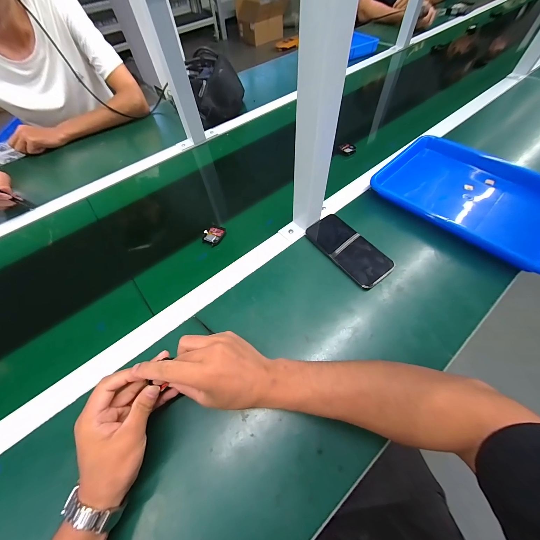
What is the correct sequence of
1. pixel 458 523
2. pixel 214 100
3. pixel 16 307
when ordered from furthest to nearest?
pixel 16 307 > pixel 214 100 > pixel 458 523

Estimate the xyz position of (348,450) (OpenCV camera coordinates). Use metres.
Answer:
(0.093, 0.213, 0.273)

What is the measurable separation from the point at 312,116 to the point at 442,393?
34.6 centimetres

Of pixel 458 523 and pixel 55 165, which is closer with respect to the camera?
pixel 458 523

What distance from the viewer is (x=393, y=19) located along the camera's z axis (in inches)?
36.86

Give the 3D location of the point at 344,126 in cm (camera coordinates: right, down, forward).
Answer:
(51.0, -98.8, 158.6)

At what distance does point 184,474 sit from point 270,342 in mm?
184

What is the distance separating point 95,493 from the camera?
0.718 ft

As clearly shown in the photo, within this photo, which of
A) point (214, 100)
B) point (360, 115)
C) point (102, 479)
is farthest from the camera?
point (360, 115)

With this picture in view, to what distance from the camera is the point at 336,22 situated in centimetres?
21.9

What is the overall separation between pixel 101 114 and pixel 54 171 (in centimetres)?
22.1

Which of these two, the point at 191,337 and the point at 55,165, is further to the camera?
the point at 55,165

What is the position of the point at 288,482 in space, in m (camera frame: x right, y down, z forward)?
(0.021, 0.245, 0.267)

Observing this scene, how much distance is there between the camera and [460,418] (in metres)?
0.22

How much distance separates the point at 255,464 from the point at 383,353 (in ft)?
0.73

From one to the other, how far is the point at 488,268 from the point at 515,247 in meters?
0.17

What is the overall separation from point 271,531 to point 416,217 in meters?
0.51

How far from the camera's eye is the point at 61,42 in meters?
0.61

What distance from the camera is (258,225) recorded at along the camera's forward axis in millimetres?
467

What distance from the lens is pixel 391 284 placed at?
0.39 metres

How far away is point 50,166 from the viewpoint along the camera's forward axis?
0.69 meters

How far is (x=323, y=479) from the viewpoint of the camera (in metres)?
0.27

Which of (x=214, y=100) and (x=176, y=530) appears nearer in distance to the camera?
(x=176, y=530)
